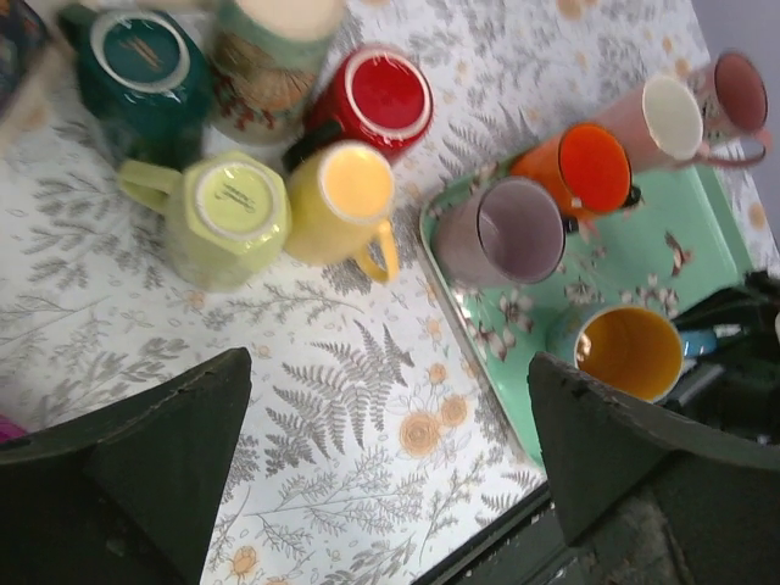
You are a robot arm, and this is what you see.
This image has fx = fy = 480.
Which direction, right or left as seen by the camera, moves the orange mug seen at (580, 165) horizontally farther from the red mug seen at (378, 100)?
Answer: Right
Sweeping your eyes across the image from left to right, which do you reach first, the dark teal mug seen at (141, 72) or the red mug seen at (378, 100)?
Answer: The dark teal mug
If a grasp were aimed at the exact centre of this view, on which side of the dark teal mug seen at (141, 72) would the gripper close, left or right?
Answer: Right
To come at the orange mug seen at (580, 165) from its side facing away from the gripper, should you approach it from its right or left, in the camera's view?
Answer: Right
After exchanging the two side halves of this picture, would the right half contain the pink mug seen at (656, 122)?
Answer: No
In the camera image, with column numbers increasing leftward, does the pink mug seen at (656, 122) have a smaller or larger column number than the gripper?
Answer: Smaller
